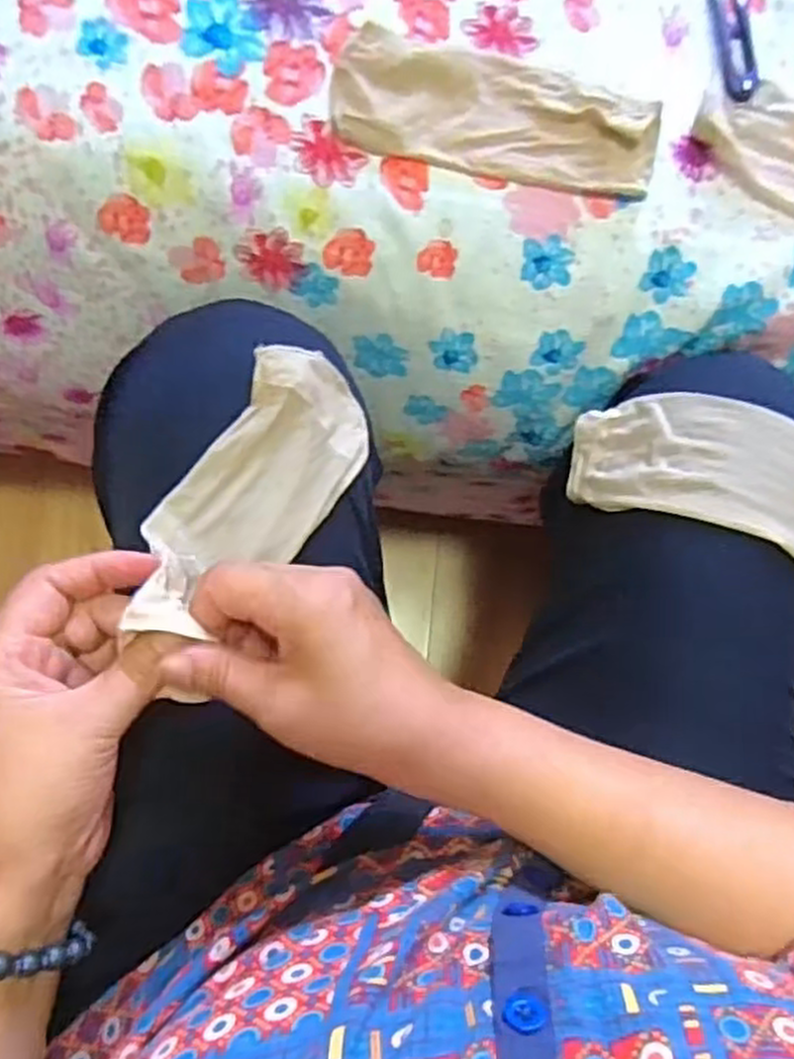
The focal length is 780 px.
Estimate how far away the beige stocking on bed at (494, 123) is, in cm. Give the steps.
Edge pixels: (330, 80), (655, 157)
True size ≈ 18.2 cm
Size in pixels = sqrt((655 - 330)^2 + (157 - 80)^2) = 334 px
Distance from the camera = focal length * true size / size in pixels = 780 * 18.2 / 334 = 42.5 cm
